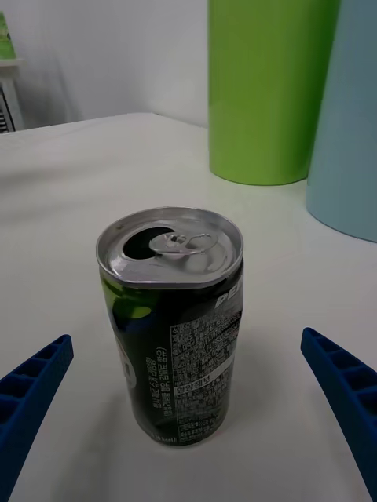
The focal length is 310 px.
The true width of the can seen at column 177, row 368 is 5.0 cm.
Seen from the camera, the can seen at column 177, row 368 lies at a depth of 11.0 cm.
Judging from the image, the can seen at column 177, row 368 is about 11.1 cm long.
